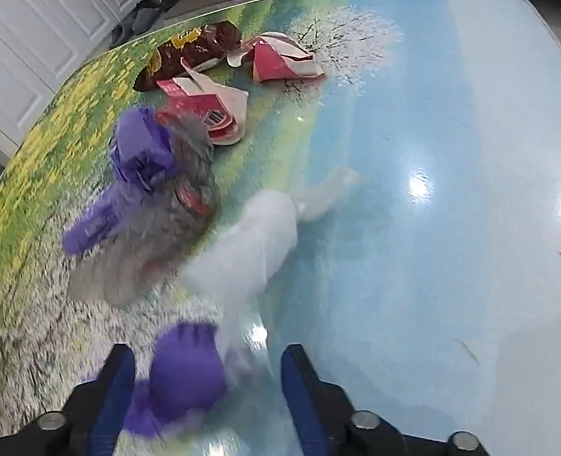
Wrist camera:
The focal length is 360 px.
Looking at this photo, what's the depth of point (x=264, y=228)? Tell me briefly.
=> 14.2 centimetres from the camera.
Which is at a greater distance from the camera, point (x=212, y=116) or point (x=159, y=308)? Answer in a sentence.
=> Point (x=212, y=116) sits farther back.
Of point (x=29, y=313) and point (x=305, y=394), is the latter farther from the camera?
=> no
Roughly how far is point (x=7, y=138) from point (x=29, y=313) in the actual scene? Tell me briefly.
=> About 160.2 centimetres apart.
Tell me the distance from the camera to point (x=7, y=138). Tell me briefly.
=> Around 126.2 centimetres.
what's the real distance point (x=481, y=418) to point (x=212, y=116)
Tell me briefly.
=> 19.4 centimetres
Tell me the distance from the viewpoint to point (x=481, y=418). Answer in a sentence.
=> It's about 9.8 centimetres away.
